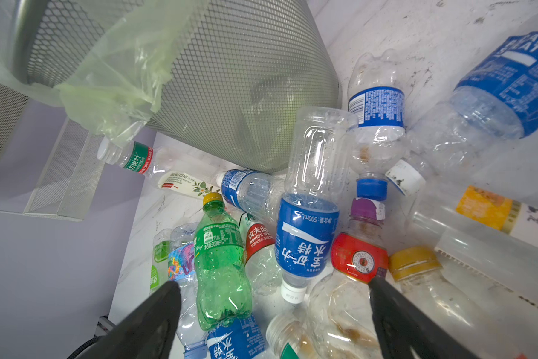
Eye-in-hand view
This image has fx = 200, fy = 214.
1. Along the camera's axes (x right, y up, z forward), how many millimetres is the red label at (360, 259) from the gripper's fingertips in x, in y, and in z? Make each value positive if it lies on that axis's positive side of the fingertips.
(81, -23, 89)
